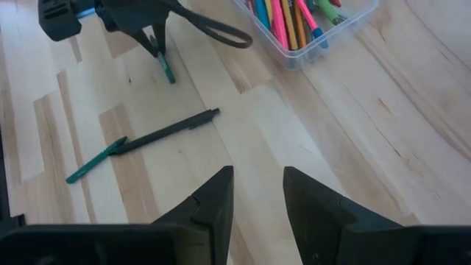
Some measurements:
Prompt: After a quarter turn counterclockwise, is the yellow pencil at (293,41) above or below the black pen at (202,118)?
Response: above

Prompt: Suppose the frame were flipped horizontally; would the black pen at (202,118) then be leftward of the yellow pencil at (293,41)?
Response: no

Prompt: Sweeping your gaze up the frame from its lower edge, which would you notice first, the black pen at (202,118) or the yellow pencil at (293,41)?
Response: the black pen

